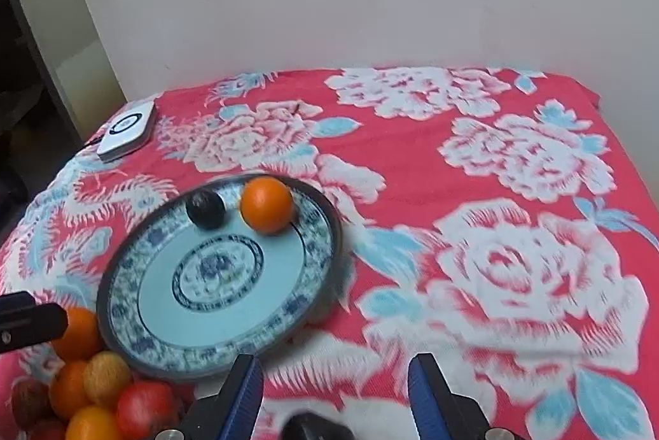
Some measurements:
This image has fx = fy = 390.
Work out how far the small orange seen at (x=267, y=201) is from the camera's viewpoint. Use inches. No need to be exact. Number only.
8
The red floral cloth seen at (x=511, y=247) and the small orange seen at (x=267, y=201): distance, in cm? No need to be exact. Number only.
14
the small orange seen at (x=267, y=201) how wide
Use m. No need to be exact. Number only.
0.03
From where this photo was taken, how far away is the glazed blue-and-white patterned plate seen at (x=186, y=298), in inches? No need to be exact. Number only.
8
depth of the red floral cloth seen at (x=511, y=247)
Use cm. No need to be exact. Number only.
20
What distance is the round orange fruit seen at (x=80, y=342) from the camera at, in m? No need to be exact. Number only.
0.17
